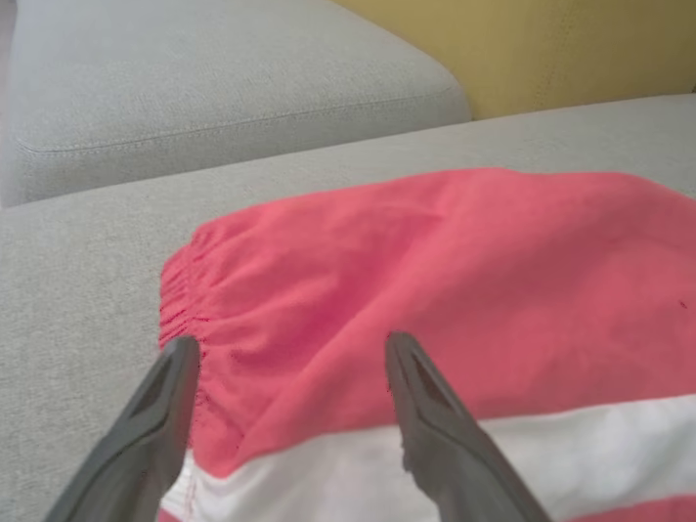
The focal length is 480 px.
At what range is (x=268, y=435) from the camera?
10.9 cm

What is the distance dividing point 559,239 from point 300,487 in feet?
0.420

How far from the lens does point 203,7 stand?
2.353 ft

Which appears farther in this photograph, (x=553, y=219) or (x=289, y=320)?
(x=553, y=219)

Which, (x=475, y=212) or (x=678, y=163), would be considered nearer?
(x=475, y=212)

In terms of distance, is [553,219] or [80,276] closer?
[553,219]

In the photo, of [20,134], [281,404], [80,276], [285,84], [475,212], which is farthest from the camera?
[285,84]

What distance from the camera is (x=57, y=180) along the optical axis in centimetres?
44.6

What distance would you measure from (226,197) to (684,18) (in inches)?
24.32

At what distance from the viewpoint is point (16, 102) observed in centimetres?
50.4

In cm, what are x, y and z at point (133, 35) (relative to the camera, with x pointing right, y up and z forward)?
(-27.5, 29.0, 60.8)

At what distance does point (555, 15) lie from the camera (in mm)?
577

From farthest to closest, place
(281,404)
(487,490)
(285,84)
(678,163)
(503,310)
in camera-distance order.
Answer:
1. (285,84)
2. (678,163)
3. (503,310)
4. (281,404)
5. (487,490)

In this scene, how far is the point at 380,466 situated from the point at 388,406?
15mm

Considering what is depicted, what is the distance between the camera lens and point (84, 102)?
0.484 metres

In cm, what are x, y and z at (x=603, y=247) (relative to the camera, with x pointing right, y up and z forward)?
(9.7, 0.4, 19.5)

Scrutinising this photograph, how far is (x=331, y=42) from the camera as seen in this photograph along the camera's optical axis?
2.111ft

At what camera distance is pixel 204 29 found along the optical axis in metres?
0.626

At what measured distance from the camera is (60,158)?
0.446 meters

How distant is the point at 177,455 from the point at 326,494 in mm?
46

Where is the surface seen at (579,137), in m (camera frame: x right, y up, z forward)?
(0.180, 0.096, 0.406)

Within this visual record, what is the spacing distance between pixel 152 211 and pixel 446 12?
569mm

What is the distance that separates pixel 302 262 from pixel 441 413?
7.6 cm
